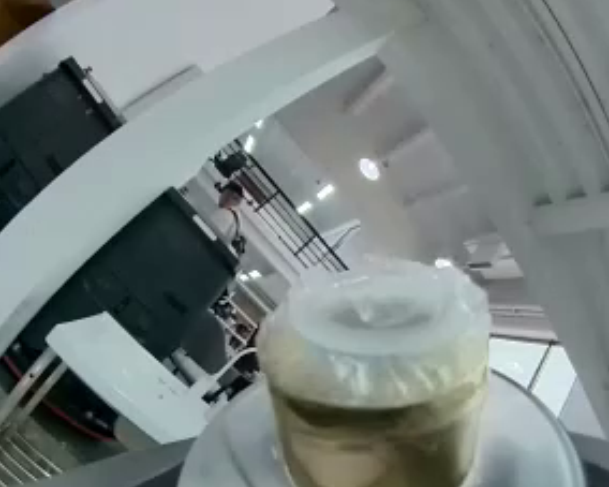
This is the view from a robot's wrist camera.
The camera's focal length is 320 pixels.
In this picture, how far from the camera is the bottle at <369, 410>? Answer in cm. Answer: approximately 6.0 cm
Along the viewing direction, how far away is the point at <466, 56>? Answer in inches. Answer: approximately 61.0 in
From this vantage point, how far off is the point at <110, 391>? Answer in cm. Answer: approximately 77.0 cm
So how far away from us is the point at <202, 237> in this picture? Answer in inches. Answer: approximately 55.5 in
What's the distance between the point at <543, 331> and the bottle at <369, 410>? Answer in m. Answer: approximately 6.363 m
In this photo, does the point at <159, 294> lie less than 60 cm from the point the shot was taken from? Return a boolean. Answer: false
